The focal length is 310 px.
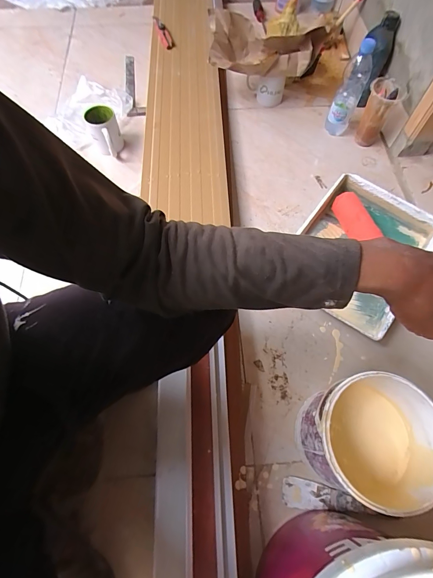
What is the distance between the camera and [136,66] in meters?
1.07

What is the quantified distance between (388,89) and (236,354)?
0.76 meters

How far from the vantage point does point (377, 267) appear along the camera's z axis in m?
0.25

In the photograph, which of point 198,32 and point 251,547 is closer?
point 251,547

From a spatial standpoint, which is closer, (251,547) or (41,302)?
(41,302)

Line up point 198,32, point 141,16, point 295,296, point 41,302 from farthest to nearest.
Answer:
point 141,16 > point 198,32 > point 41,302 > point 295,296

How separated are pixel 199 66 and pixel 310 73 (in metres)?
0.39

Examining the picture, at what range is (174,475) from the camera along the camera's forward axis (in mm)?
516

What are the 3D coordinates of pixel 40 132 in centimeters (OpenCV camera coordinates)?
(-13.0, -11.6, 23.6)

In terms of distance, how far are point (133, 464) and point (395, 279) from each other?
55.2 centimetres

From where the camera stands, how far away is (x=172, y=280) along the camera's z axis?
11.65 inches

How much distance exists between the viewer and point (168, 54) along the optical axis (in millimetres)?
1007

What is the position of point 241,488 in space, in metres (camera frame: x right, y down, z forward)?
(0.044, 0.352, 0.545)

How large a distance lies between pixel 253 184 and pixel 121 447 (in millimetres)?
699

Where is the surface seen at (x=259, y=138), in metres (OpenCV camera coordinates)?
(0.126, -0.439, 0.916)

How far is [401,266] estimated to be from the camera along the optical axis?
0.815ft

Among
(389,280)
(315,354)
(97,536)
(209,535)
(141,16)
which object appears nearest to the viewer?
(389,280)

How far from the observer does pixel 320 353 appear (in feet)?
2.16

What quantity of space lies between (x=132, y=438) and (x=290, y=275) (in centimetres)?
48.7

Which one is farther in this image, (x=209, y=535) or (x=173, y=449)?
(x=173, y=449)

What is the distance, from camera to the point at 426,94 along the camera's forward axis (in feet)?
2.54

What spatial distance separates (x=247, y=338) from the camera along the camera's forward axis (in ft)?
2.21

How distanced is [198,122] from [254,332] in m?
0.62
